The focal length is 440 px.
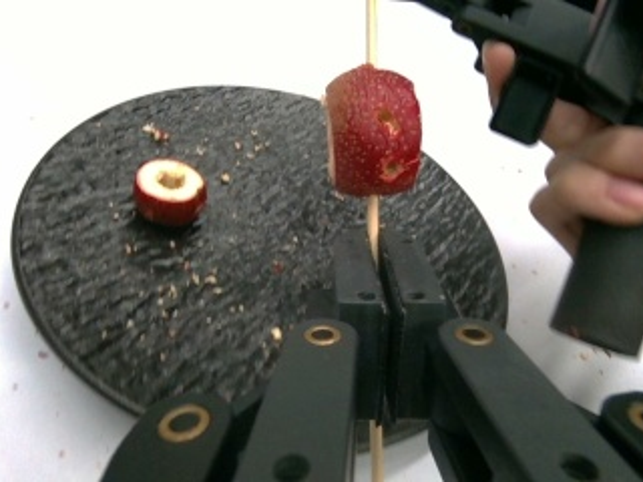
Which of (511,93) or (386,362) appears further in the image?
(511,93)

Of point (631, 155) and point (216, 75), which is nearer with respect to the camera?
point (631, 155)

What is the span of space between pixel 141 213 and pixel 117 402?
8.3cm

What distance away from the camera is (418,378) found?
0.08 metres

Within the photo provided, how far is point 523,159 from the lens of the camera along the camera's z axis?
33.8 cm

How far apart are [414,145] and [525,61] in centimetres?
8.7

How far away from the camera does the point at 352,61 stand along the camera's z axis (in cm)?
38.2

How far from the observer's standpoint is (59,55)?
0.27 m

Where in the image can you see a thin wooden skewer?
(370, 215)

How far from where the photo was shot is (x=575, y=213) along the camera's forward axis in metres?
0.13

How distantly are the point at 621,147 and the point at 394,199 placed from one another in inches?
5.06

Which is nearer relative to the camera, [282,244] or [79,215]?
[79,215]

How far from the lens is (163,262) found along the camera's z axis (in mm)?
174

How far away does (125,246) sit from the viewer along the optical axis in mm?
173

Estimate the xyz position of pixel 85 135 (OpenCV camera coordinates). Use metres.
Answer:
(-0.106, -0.047, 0.197)

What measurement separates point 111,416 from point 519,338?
0.586 feet

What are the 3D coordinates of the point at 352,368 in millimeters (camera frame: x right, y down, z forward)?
(5, 19, 63)

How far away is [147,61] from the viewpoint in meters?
0.29
